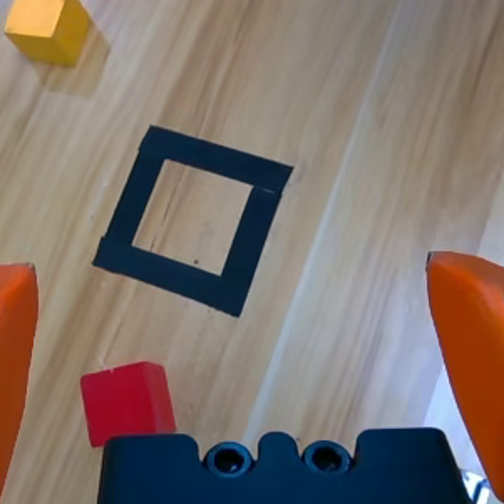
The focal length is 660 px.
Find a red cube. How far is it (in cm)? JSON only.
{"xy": [124, 399], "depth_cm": 36.4}
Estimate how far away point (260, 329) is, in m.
0.399
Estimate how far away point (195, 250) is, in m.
0.420
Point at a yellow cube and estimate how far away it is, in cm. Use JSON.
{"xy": [47, 25], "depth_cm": 43.9}
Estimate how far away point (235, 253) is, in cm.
41.4
